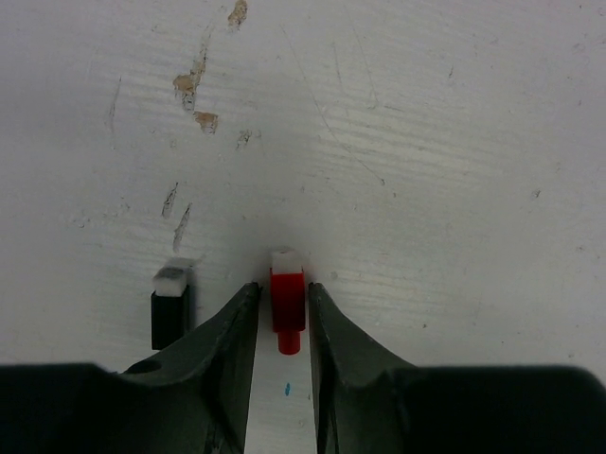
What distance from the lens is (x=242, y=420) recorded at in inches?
4.49

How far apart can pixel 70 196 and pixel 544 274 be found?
0.196m

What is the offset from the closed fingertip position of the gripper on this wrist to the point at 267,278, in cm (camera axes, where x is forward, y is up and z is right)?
(0.2, 0.5, -0.9)

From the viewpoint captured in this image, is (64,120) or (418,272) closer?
(64,120)

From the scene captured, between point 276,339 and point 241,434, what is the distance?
0.049 meters

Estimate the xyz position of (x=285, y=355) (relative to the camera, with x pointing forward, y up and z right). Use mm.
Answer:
(159, -54, -10)

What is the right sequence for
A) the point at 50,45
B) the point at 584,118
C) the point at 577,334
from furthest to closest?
the point at 577,334 → the point at 584,118 → the point at 50,45

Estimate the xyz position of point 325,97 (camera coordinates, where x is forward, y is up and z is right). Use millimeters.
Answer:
(135, 48, 6)

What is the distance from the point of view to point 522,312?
16.4 centimetres

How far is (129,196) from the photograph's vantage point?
0.138 meters

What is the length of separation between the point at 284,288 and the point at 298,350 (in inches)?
1.18

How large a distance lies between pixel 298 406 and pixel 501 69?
163mm

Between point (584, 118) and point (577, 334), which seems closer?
point (584, 118)

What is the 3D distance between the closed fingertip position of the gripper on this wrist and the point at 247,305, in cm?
2.7

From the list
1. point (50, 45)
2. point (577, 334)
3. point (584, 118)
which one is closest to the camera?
point (50, 45)

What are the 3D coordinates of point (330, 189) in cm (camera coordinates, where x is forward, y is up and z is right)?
(14.3, 1.6, 0.9)

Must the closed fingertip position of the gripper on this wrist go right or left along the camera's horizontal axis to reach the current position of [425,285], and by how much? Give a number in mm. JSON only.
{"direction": "right", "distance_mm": 58}

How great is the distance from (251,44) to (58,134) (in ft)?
0.249

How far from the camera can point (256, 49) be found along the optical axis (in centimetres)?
12.9

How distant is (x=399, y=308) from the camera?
15.8 cm

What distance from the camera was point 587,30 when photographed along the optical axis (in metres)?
0.137

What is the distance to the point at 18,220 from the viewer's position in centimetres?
13.6

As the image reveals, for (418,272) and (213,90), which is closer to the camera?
(213,90)

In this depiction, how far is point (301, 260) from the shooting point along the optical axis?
0.149 m

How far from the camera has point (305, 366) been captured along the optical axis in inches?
6.36

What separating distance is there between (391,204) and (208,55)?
0.285 feet

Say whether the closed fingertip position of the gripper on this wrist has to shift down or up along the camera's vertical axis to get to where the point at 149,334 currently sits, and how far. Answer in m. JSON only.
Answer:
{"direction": "down", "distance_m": 0.019}
